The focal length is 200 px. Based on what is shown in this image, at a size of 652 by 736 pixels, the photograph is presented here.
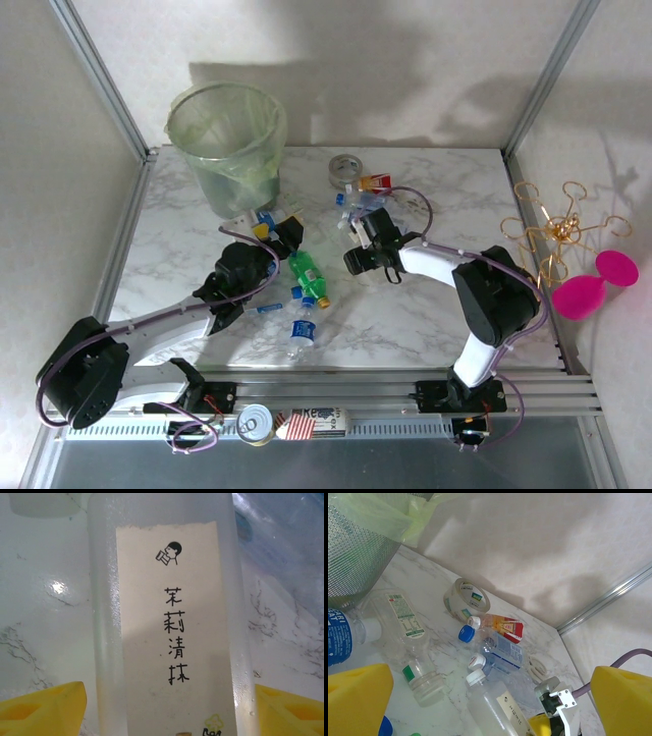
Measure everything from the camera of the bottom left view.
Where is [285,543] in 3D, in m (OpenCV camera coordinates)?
(0.077, -0.045, 0.123)

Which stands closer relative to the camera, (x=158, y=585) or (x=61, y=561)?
(x=158, y=585)

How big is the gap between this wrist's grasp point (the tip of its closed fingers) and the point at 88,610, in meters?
0.07

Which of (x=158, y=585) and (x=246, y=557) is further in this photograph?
(x=246, y=557)

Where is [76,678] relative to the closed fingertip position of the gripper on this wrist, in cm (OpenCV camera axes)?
(-5.1, 0.1, 2.3)

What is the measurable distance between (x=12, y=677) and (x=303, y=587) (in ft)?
0.60

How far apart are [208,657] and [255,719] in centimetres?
4.0

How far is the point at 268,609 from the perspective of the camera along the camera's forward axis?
4.70 inches

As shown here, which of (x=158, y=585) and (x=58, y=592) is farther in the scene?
(x=58, y=592)

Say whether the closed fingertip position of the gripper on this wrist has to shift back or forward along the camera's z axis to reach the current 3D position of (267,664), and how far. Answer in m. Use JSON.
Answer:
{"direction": "forward", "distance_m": 0.023}

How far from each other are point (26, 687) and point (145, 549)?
4.35 inches

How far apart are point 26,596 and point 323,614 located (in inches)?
7.09

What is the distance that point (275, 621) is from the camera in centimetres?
11.9

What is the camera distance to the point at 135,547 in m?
0.06

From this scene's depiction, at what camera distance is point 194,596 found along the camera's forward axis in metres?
0.06

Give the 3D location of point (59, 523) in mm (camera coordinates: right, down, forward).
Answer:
(-65, -58, 125)

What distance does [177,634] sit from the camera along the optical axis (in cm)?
6.1

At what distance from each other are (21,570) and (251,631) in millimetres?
145

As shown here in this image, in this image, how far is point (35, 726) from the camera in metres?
0.06

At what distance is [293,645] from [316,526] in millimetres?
76

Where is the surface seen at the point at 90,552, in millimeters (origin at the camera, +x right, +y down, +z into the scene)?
(-43, -39, 121)

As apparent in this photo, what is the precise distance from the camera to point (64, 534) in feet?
0.41

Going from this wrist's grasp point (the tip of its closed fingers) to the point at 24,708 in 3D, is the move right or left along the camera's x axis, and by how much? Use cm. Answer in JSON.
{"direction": "left", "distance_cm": 5.0}

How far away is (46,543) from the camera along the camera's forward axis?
123 millimetres

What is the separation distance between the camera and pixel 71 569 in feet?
0.40
